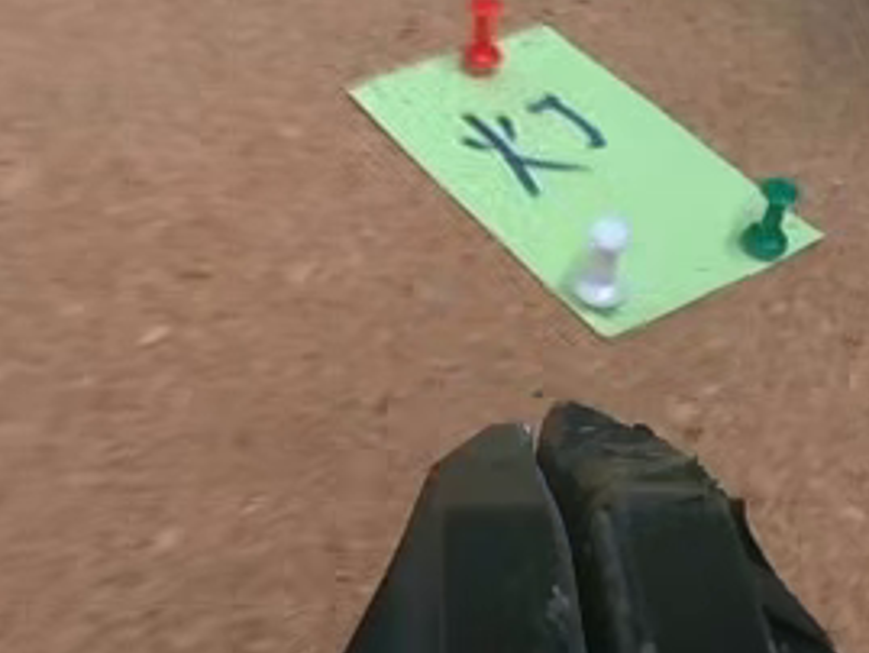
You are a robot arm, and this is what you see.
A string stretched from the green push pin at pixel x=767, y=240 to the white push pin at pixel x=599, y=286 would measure 0.033 meters.
